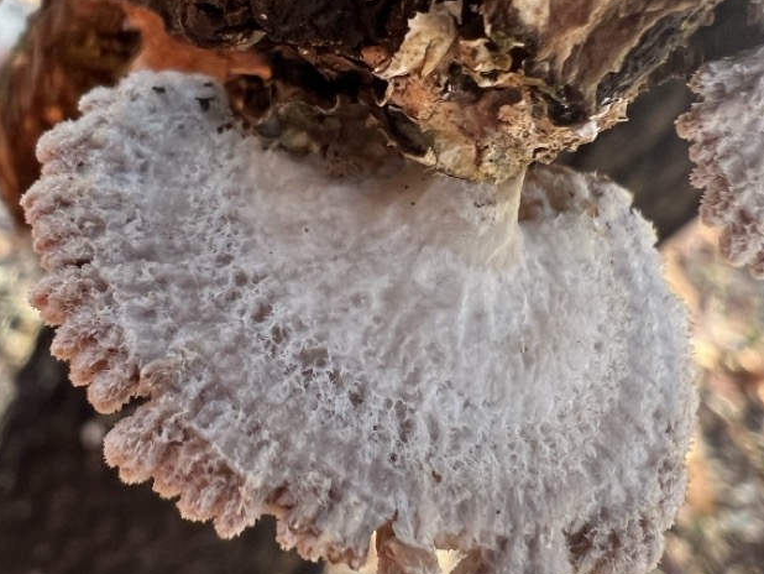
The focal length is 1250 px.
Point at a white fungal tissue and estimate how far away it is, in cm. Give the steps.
Position in the image: (372, 355)
Edges: (30, 192), (678, 507)
Apparent size = sqrt((678 - 30)^2 + (507 - 192)^2) = 721 px
Actual size ≈ 3.0 cm
Distance = focal length * actual size / apparent size = 1250 * 3.0 / 721 = 5.2 cm
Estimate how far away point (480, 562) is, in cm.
5.2
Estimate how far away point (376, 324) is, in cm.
5.2
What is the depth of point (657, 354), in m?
0.06
